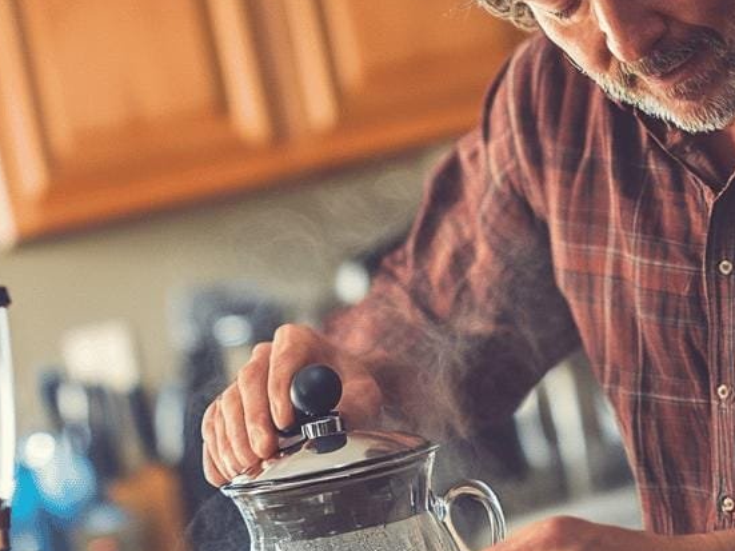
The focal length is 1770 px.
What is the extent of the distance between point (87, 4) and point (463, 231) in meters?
1.54

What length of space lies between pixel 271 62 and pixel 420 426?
5.36 ft

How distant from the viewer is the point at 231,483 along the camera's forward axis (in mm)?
1235

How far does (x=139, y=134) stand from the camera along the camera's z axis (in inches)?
121

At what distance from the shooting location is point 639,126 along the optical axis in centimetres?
150

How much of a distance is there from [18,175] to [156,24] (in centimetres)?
34

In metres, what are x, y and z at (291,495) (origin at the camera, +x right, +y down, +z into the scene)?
(-0.05, 0.15, 1.21)

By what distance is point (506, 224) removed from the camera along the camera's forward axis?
1643 mm

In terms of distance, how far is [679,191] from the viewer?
148 centimetres

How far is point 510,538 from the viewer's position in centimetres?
110

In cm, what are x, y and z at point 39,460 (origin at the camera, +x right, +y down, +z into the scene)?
(-59, 33, 328)

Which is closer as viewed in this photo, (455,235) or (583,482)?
(455,235)

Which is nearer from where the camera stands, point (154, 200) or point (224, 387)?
point (224, 387)

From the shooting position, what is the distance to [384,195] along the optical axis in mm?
3368

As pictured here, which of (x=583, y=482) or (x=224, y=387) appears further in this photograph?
(x=583, y=482)

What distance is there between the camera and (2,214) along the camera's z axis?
3082mm

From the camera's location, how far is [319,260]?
336cm

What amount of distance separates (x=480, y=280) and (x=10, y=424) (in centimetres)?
52

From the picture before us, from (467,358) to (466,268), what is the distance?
0.10 meters

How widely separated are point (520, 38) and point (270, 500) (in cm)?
200

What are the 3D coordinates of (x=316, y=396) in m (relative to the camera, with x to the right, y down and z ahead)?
(-0.03, 0.08, 1.22)

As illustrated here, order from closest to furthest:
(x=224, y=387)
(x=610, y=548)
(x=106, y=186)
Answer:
(x=610, y=548) → (x=224, y=387) → (x=106, y=186)

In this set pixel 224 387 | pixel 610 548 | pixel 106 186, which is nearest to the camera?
pixel 610 548
